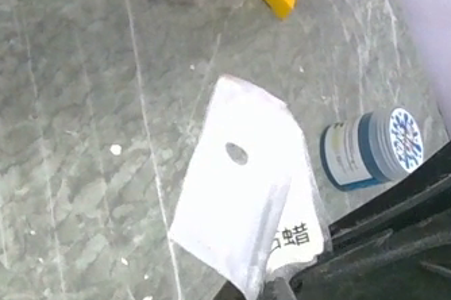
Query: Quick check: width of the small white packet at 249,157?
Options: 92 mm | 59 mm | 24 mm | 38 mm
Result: 24 mm
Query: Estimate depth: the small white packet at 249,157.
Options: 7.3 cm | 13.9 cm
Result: 13.9 cm
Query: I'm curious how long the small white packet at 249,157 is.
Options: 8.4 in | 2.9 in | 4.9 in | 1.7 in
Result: 1.7 in
